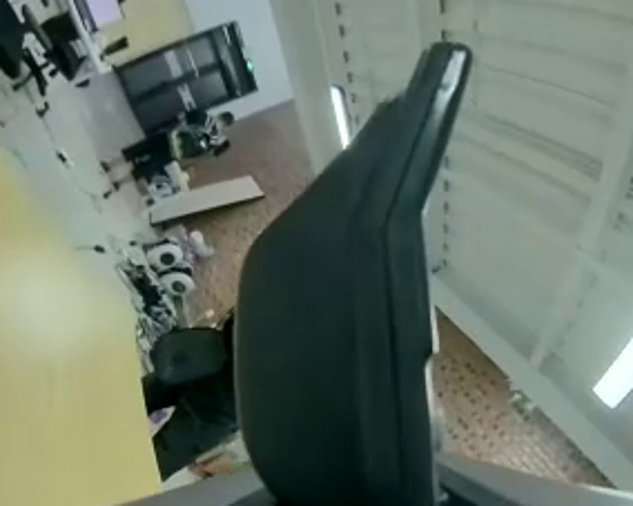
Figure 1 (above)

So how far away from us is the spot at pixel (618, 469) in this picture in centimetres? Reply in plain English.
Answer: It's 151 centimetres away.
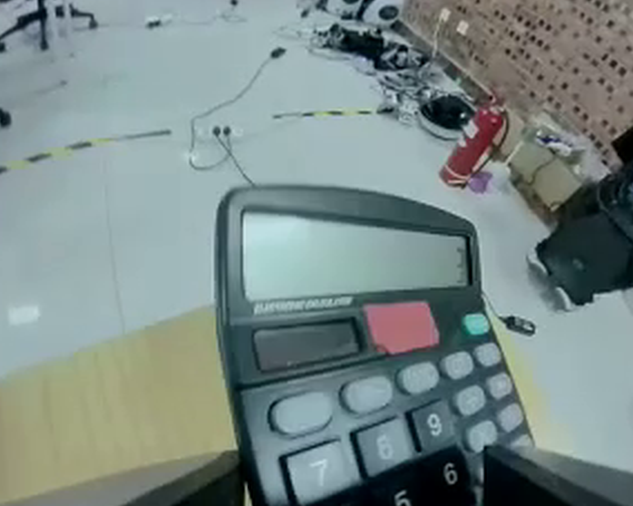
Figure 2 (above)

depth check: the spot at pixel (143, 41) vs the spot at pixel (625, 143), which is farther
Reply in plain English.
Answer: the spot at pixel (143, 41)
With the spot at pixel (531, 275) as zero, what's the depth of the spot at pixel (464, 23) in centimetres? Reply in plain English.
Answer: 90 centimetres behind.
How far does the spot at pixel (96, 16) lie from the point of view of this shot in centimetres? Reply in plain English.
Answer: Close to 189 centimetres.
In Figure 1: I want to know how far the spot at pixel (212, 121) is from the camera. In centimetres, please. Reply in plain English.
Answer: The spot at pixel (212, 121) sits about 369 centimetres away.
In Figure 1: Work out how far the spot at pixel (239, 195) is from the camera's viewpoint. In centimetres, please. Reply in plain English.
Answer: Roughly 525 centimetres.
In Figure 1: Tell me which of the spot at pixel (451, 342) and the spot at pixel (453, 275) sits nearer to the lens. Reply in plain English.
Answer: That would be the spot at pixel (451, 342).
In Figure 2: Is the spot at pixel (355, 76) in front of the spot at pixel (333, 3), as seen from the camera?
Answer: Yep
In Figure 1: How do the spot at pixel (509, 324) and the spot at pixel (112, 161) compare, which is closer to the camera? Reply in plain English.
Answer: The nearer one is the spot at pixel (509, 324).
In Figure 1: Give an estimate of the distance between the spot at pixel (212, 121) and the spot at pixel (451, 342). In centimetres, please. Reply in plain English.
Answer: 339 centimetres or so.
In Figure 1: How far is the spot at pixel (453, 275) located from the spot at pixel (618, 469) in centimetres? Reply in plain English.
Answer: roughly 228 centimetres
